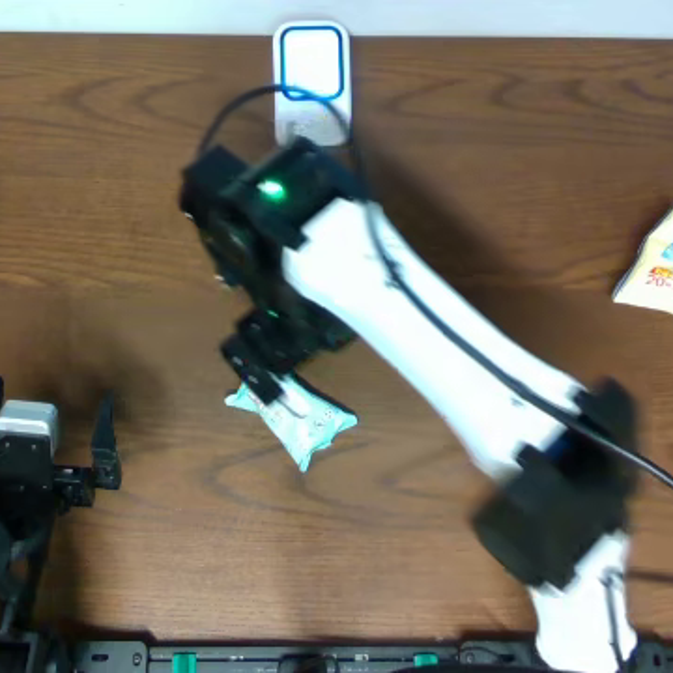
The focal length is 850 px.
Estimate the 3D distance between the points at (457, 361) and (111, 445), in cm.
33.2
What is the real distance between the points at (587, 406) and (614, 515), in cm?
10.2
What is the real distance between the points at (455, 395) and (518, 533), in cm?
8.7
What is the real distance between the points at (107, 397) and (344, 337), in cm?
21.8
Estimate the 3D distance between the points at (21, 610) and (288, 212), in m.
0.371
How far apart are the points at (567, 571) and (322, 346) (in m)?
0.248
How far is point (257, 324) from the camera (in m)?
0.695
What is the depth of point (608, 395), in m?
0.471
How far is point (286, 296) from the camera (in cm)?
60.8
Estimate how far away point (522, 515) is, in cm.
46.0
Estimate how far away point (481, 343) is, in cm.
48.7
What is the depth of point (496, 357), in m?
0.484
